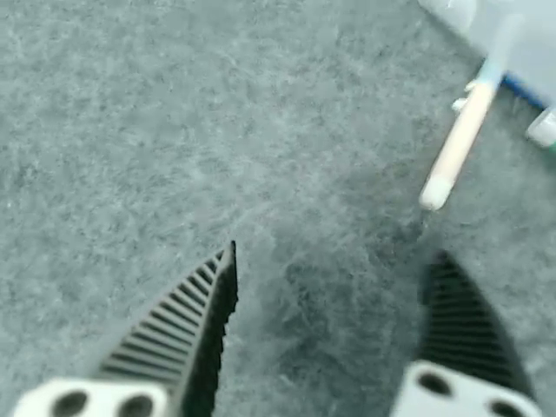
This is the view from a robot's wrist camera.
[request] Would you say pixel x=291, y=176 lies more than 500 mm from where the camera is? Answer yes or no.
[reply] no
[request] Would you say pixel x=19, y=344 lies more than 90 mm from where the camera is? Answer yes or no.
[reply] yes
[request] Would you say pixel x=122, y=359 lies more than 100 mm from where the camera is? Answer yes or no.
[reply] no
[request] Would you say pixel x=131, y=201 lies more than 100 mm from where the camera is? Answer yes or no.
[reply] yes
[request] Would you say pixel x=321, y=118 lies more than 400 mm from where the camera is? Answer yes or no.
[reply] no
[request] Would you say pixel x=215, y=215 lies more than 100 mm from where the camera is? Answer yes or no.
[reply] yes
